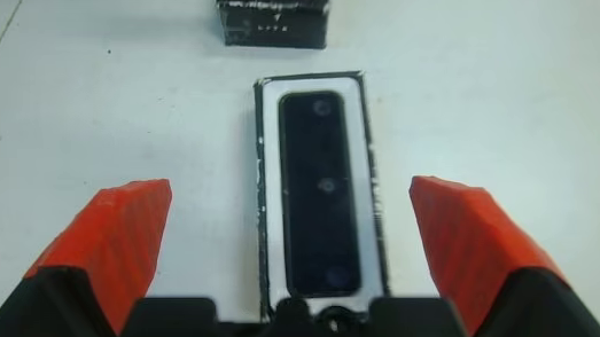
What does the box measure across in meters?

0.046 meters.

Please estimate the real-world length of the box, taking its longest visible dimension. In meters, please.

0.097 meters.

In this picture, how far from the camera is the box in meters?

0.136 meters.

